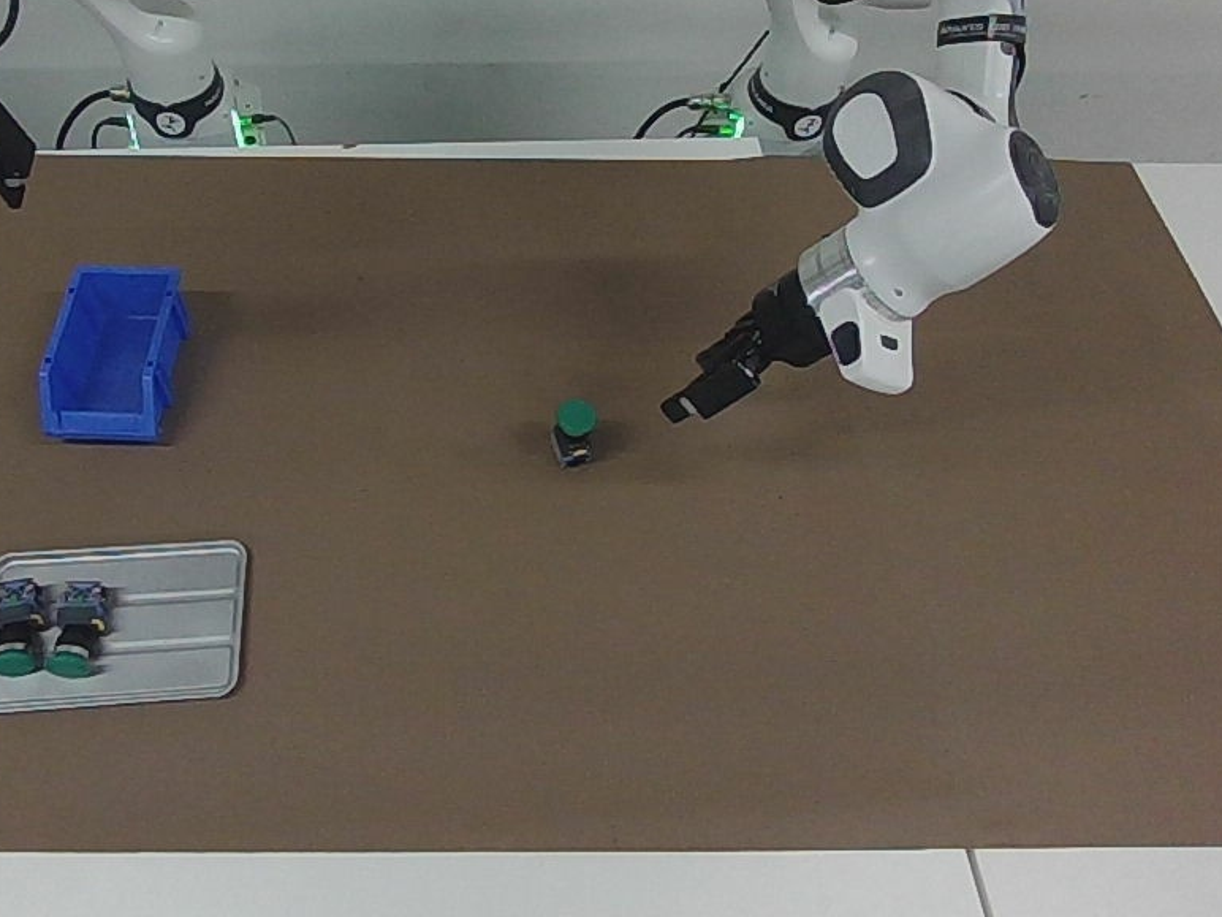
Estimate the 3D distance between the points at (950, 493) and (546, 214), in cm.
54.2
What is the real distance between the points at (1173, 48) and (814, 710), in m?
1.76
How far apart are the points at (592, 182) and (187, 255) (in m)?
0.50
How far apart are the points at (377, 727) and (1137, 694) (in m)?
0.67
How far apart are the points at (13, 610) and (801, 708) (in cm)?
70.2
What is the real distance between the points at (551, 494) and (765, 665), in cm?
25.1
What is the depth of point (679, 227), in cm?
118.2
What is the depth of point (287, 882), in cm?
76.8
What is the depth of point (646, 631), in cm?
89.2
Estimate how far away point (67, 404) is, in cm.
98.1
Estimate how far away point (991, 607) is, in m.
0.91
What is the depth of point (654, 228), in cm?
118.0
